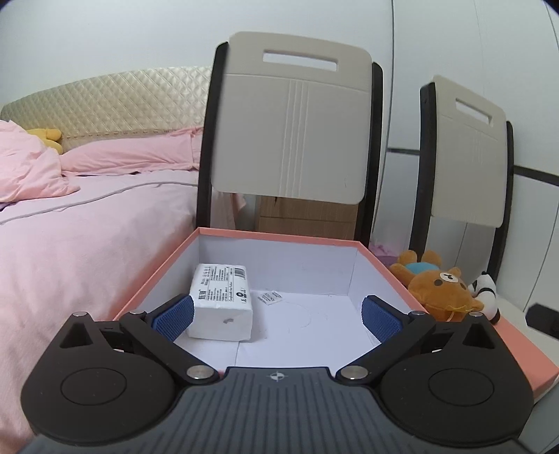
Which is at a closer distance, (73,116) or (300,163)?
(300,163)

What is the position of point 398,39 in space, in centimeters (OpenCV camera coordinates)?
(70.0, -112.3, 107.3)

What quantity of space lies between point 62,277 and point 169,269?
15.9 centimetres

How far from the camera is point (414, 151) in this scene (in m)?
1.093

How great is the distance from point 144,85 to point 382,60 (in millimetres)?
1290

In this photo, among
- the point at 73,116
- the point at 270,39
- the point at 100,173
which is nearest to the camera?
the point at 270,39

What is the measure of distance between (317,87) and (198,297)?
426 mm

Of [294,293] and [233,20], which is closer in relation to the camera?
[294,293]

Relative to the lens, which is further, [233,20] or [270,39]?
[233,20]

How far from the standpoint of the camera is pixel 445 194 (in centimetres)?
49.0

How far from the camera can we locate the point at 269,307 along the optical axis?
44.7 centimetres

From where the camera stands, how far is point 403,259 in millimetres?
486

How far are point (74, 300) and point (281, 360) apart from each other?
0.264m

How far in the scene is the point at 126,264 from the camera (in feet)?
0.819

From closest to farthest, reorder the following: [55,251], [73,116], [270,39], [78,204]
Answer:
1. [55,251]
2. [78,204]
3. [270,39]
4. [73,116]

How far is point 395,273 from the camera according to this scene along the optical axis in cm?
43.4

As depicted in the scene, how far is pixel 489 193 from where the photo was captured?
50.2 centimetres

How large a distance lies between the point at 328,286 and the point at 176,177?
1.397 feet

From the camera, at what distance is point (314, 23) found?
1.078 meters

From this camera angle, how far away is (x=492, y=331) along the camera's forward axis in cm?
6.7

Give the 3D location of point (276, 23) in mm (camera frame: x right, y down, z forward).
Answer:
(-5, -1134, 1067)

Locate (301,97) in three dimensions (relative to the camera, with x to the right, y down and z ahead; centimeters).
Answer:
(4.6, -26.0, 44.8)

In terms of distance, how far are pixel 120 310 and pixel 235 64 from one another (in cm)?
46.5
